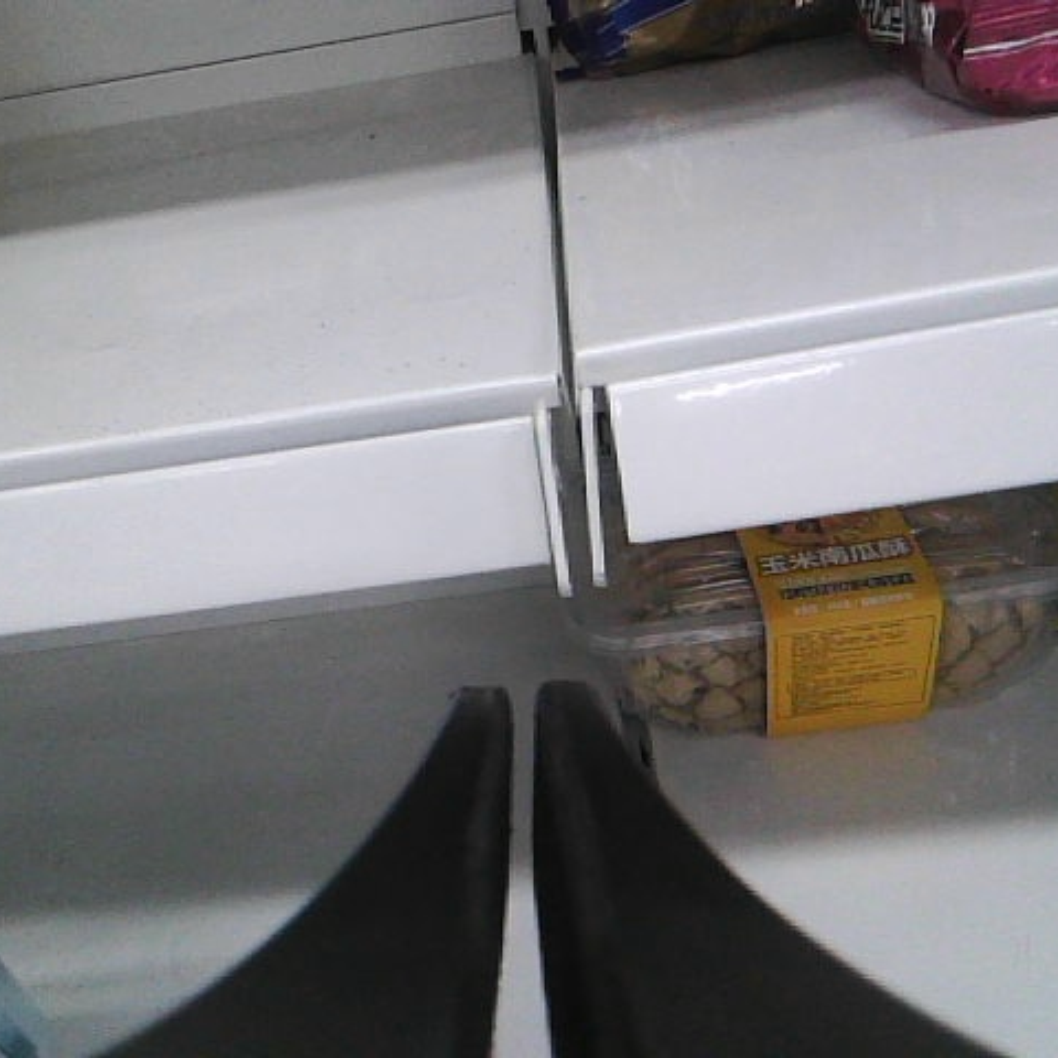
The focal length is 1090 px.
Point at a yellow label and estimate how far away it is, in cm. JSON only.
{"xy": [847, 583], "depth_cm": 45.3}
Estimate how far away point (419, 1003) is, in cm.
6.3
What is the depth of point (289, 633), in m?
0.64
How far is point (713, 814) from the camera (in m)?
0.47
